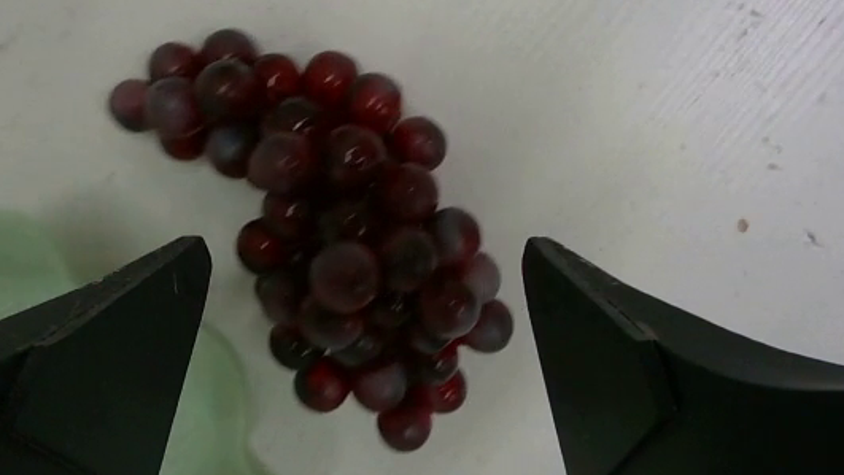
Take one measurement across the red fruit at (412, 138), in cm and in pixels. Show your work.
True size ≈ 1.9 cm
Opposite edges: (391, 133), (445, 148)
Size in the image = √((445 − 391)² + (148 − 133)²) = 56 px
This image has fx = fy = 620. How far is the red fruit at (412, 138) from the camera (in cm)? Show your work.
Depth = focal length × true size ÷ size in the image = 620 × 1.9 ÷ 56 = 21.0 cm
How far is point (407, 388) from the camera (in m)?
0.218
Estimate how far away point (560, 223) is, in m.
0.243
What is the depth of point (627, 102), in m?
0.226
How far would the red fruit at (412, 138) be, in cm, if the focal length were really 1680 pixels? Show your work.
Depth = focal length × true size ÷ size in the image = 1680 × 1.9 ÷ 56 = 57.0 cm
